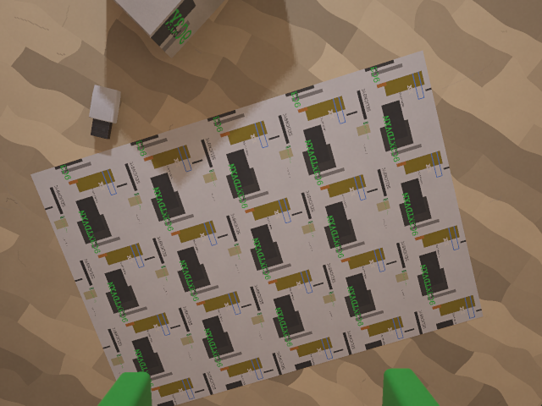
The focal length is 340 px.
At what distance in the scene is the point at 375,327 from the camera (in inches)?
10.58

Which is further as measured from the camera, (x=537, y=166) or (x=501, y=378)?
(x=501, y=378)

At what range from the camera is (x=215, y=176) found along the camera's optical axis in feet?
0.818

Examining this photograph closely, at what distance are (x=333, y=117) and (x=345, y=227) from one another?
3.24 inches

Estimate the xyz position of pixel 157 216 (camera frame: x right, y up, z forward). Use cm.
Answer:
(-8.5, -1.0, 25.3)

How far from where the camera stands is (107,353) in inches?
10.60

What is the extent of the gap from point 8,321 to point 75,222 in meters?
0.100

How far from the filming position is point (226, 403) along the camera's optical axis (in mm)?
277

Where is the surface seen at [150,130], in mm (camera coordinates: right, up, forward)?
(-87, 52, 244)

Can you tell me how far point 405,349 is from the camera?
272 millimetres

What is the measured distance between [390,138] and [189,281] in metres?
0.186

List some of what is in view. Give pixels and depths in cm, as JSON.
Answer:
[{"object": "plug", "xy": [104, 111], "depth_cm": 23.4}]

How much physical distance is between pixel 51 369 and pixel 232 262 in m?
0.172

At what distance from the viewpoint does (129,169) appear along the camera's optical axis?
248 millimetres

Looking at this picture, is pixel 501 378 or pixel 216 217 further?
pixel 501 378

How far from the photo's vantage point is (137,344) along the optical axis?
26.8 cm

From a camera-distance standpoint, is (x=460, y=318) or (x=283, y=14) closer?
(x=283, y=14)

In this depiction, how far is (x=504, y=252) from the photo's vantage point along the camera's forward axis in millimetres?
261
